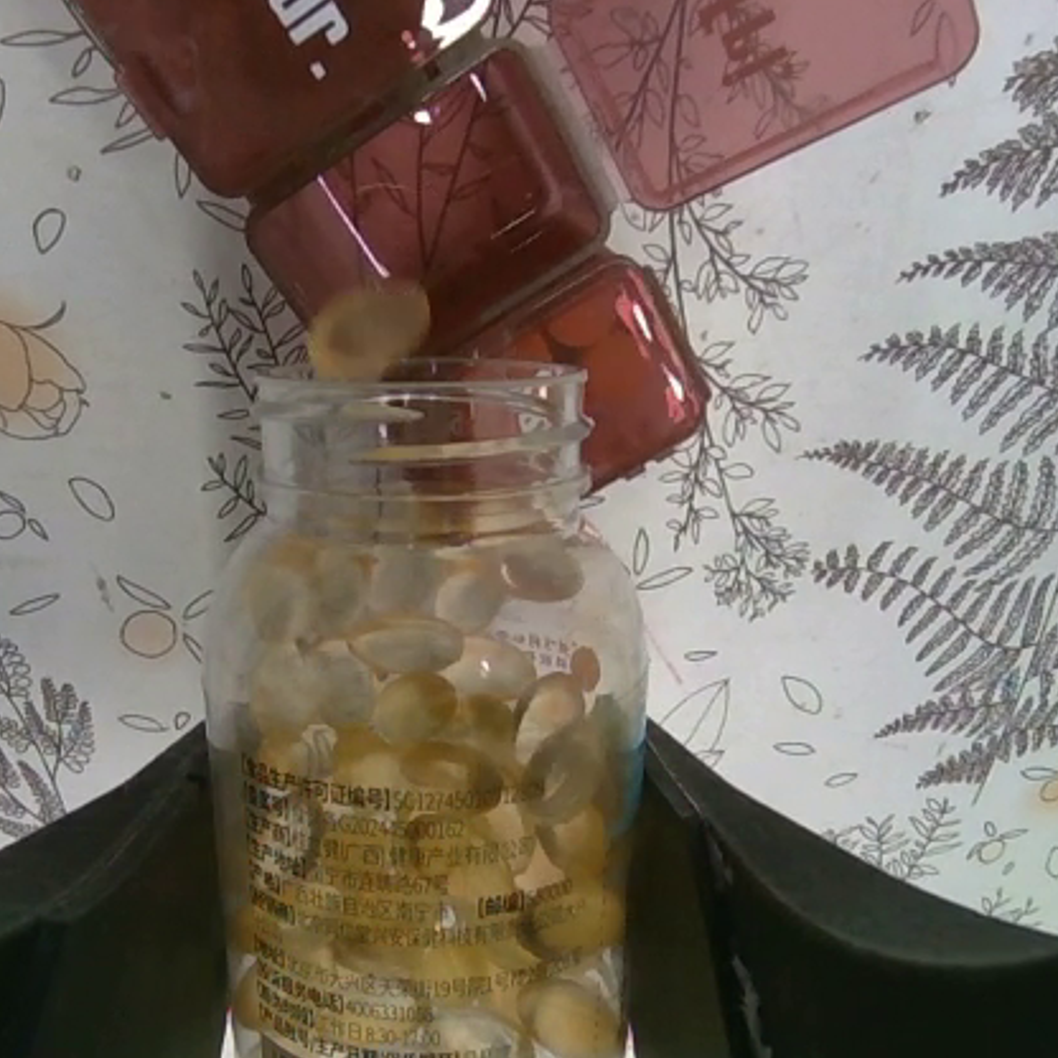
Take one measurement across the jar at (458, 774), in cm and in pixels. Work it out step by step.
Real span ≈ 4.7 cm
Edges: (214, 774), (639, 774)
Span in the image = 639 − 214 = 425 px
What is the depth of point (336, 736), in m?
0.10
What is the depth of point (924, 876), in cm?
22.2
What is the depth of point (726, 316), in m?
0.15
